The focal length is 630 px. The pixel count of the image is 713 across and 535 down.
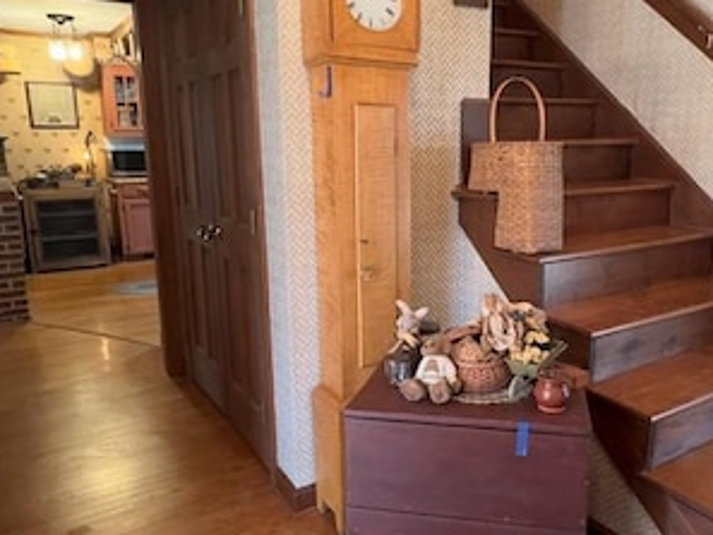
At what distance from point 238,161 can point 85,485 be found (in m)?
1.34

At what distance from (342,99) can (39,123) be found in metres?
6.13

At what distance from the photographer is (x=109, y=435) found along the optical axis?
2895 mm

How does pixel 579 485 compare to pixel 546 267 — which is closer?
pixel 579 485

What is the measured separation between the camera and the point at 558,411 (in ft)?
4.67

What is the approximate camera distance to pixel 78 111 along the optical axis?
23.4 feet

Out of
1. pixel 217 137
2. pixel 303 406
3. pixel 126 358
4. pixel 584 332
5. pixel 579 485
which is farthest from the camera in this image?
pixel 126 358

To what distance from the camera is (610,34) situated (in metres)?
2.66

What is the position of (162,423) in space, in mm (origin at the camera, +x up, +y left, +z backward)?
(-710, 859, -2989)

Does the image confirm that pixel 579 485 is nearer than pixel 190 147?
Yes

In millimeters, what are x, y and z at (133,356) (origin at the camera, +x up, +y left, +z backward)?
(-531, 1304, -3959)

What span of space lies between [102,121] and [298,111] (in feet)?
19.8

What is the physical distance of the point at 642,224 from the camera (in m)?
2.47

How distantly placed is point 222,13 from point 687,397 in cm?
205

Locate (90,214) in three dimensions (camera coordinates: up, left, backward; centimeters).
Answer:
(53, 259, -661)

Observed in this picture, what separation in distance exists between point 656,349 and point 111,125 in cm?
656

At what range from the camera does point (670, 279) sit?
2.30 metres

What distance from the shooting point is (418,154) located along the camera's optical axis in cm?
217

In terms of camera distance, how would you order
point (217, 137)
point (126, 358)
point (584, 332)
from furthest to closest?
1. point (126, 358)
2. point (217, 137)
3. point (584, 332)

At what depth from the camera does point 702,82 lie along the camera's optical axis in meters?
2.33

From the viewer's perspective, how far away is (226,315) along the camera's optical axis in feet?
9.22

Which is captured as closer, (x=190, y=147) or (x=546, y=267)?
(x=546, y=267)

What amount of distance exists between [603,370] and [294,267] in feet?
3.37
